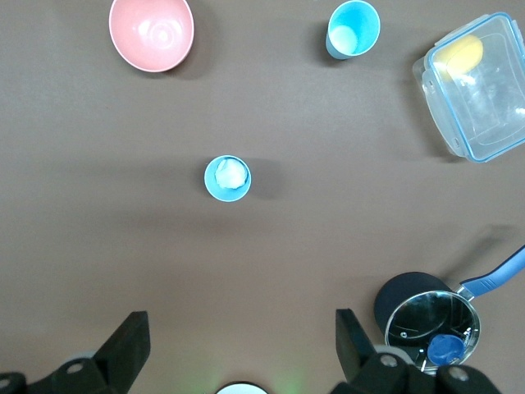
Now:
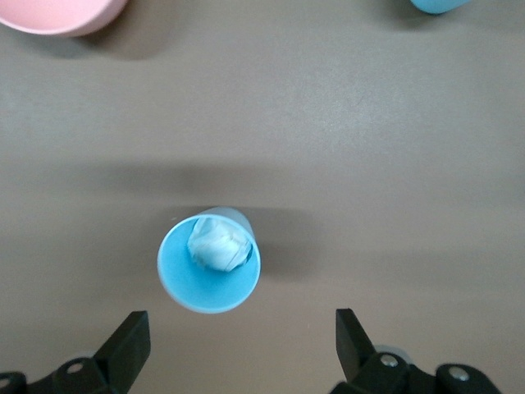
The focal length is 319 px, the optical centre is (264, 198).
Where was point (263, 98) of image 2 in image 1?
[254, 101]
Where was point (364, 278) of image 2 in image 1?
[308, 197]
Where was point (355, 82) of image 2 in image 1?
[301, 93]
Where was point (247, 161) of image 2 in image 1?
[246, 133]
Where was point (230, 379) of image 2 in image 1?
[236, 255]
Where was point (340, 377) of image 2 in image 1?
[296, 254]
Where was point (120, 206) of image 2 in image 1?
[178, 156]
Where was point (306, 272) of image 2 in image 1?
[277, 193]
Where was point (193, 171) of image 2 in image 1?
[217, 138]
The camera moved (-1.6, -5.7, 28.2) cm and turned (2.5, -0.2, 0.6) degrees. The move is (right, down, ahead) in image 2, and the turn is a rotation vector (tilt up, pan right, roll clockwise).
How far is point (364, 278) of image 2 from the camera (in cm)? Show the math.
Same point in image 1: (308, 197)
Lens distortion: small
Without the rotation = (308, 197) rotated by (-2.5, 0.2, -0.6) degrees = (309, 210)
Parallax in y = 210 - 278 = -68 px
Pixels from centre = 210 - 198 = 12 px
Depth = (focal length * move down - pixels from centre * move ahead) / parallax = (319 * (-5.7) - 12 * 28.2) / (-68) = (-1818.3 - 338.4) / (-68) = -2156.7 / (-68) = 31.7 cm
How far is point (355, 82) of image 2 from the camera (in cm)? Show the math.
Same point in image 1: (301, 93)
Lens distortion: small
Without the rotation = (301, 93) rotated by (-2.5, 0.2, -0.6) degrees = (301, 108)
Parallax in x = 301 - 355 = -54 px
Pixels from centre = 301 - 264 = 37 px
Depth = (focal length * move right - pixels from centre * move ahead) / parallax = (319 * (-1.6) - 37 * 28.2) / (-54) = (-510.4 - 1043.4) / (-54) = -1553.8 / (-54) = 28.8 cm
